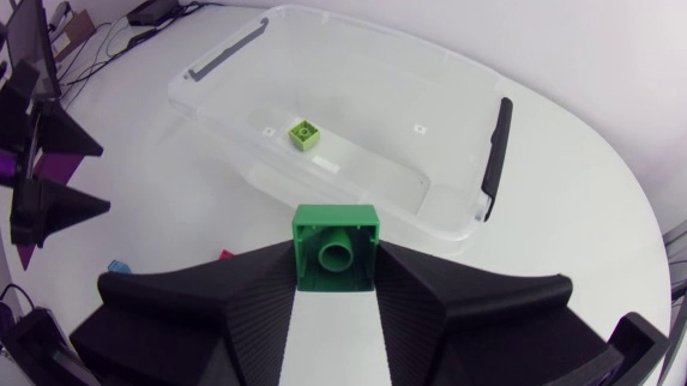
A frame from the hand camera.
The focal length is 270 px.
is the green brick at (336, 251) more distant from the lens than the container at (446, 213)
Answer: no
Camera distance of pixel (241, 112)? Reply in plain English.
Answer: Approximately 30.9 centimetres.
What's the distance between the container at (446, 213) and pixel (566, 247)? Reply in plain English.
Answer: My estimate is 22.2 centimetres.
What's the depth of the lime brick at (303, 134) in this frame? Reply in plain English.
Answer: About 37.0 centimetres from the camera.
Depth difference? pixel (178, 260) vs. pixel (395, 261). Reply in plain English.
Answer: 22.7 centimetres, approximately.
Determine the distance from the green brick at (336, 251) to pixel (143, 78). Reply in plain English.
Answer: My estimate is 67.3 centimetres.
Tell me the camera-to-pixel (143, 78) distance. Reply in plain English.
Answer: 48.1 centimetres or so.
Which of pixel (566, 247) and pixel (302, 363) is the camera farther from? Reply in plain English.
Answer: Pixel (566, 247), by depth.
